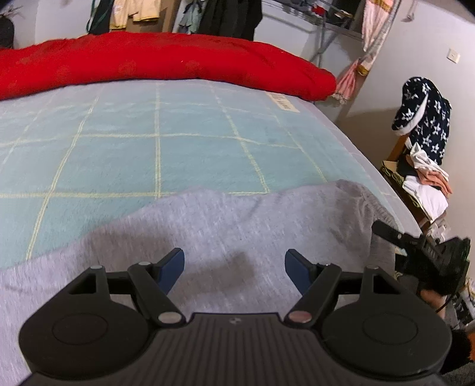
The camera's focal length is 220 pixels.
If I drew a straight line from the grey knit garment at [238, 220] to the rolled red quilt at [148, 59], how long would it be in mm?

535

camera to the rolled red quilt at [148, 59] distance pls
Give it in mm.

488

What is the distance between the camera and the spot at pixel [309, 19] in mm?

1814

Please tell me whether the grey knit garment at [238, 220] or the spot at pixel [69, 316] is farther from the camera.

grey knit garment at [238, 220]

Please compare the spot at pixel [294, 67] and the spot at pixel [274, 245] and say which is nearer to the camera.

spot at pixel [274, 245]

